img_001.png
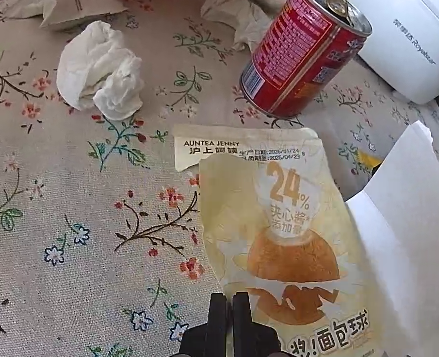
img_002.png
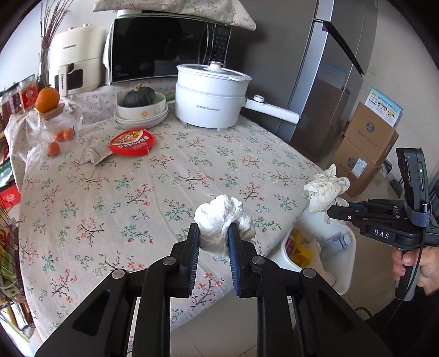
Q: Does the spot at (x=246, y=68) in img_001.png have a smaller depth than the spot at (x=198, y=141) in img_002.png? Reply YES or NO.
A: YES
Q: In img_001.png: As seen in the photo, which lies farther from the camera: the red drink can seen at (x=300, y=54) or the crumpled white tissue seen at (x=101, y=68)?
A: red drink can
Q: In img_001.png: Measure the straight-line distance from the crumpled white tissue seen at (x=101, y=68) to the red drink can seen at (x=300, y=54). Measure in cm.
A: 10.7
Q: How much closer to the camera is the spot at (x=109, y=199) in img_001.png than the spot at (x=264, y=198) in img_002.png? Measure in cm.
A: 20.3
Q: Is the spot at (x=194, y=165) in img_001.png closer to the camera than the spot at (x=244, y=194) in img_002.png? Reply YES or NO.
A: YES
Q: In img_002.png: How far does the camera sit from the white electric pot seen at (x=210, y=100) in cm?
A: 42.5
